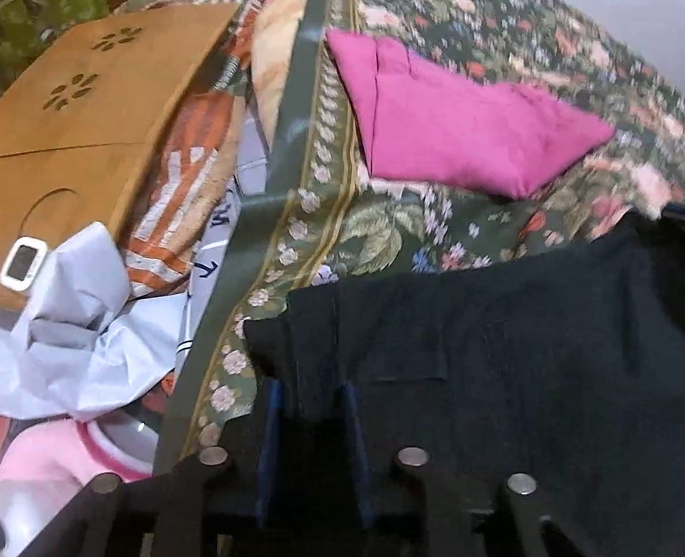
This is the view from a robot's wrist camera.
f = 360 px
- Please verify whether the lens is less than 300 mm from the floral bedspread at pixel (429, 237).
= yes
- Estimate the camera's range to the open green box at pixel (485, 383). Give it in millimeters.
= not found
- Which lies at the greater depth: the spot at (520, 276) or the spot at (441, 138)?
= spot at (441, 138)
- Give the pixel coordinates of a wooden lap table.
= (78, 126)
